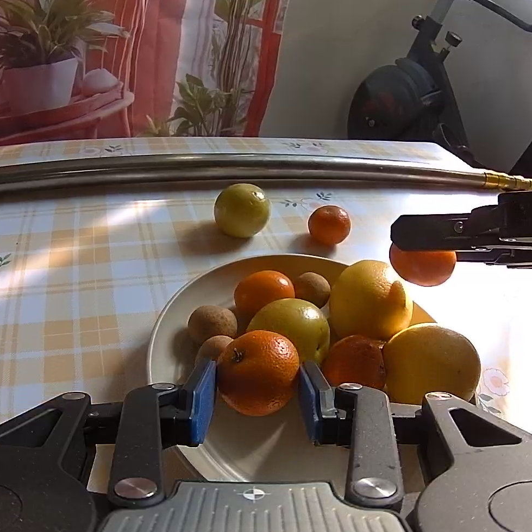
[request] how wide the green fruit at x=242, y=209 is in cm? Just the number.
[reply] 4.6
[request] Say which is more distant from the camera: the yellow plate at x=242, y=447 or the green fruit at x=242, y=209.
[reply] green fruit
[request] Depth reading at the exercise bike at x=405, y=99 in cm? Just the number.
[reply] 121.4
